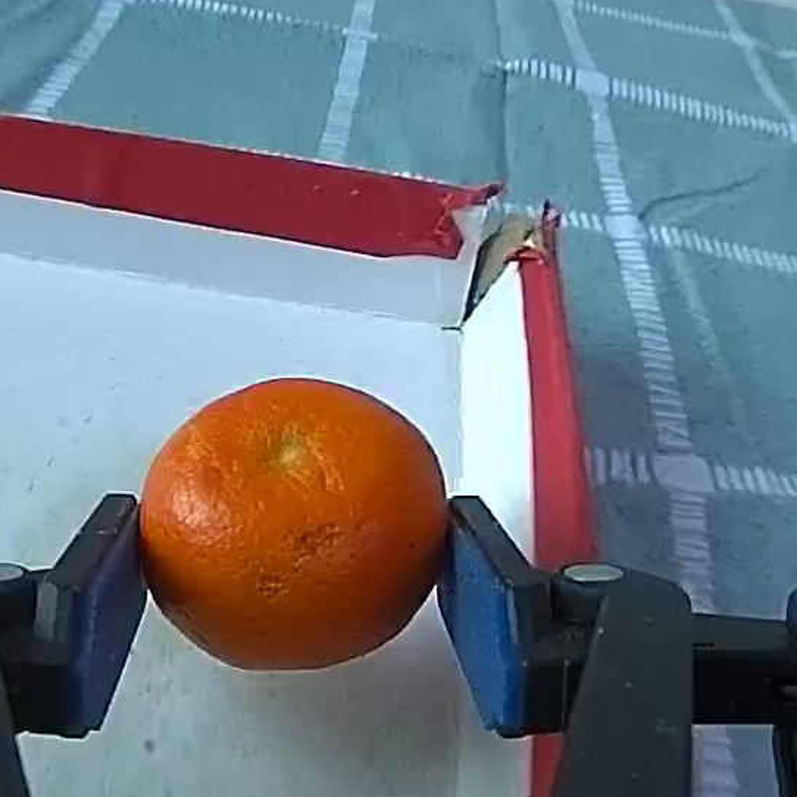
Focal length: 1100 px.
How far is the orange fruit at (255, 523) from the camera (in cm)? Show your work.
Actual size ≈ 3.7 cm
Edge pixels: (140, 523), (446, 523)
Size in the image = 446 − 140 = 306 px
Depth = focal length × actual size / size in the image = 1100 × 3.7 / 306 = 13.3 cm
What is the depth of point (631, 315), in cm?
28.2
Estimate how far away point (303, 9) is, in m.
0.43
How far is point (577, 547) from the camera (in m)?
0.16
